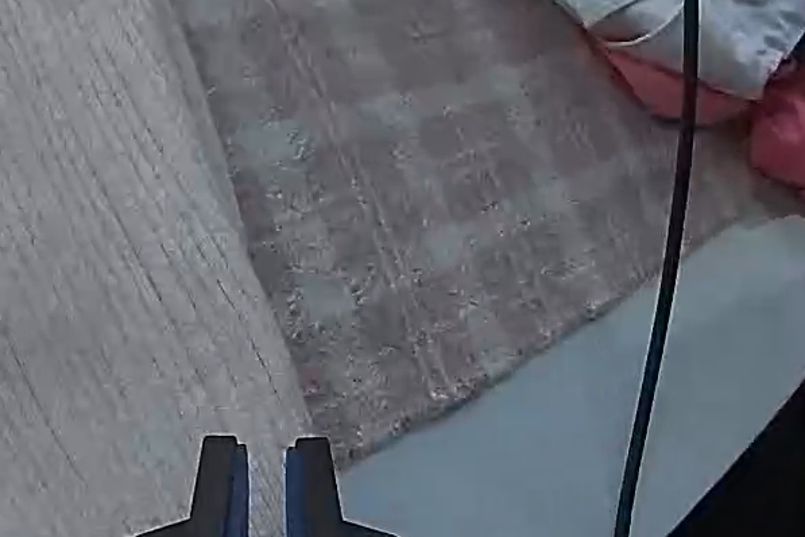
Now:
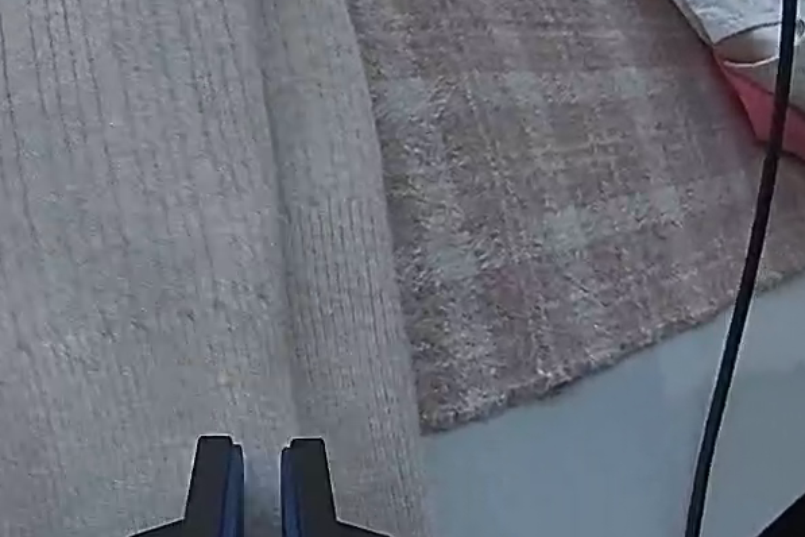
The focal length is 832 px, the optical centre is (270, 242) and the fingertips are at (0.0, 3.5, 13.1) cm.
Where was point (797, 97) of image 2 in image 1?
[695, 57]
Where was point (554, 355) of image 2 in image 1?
[446, 375]
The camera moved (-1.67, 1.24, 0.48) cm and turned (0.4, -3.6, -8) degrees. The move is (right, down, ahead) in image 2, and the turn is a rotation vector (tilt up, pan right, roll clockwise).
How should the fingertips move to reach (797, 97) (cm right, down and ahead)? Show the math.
Same point in image 1: (695, 57)
Lens distortion: too large to triangulate
Depth by eye ≈ 23.6 cm
Right of the camera ≈ 17.8 cm
Down from the camera ≈ -4.9 cm
Offset = (right, down, depth) − fingertips = (17.8, -4.9, 23.6) − (0.0, 3.5, 13.1) = (17.8, -8.4, 10.5) cm
Would closing now pinch that exact spot? no
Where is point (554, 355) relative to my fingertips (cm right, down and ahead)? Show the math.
Same point in image 1: (446, 375)
Lens distortion: too large to triangulate
Depth by eye ≈ 18.3 cm
Right of the camera ≈ 6.6 cm
Down from the camera ≈ 2.6 cm
Offset = (right, down, depth) − fingertips = (6.6, 2.6, 18.3) − (0.0, 3.5, 13.1) = (6.6, -0.9, 5.2) cm
Would closing now pinch that exact spot? no
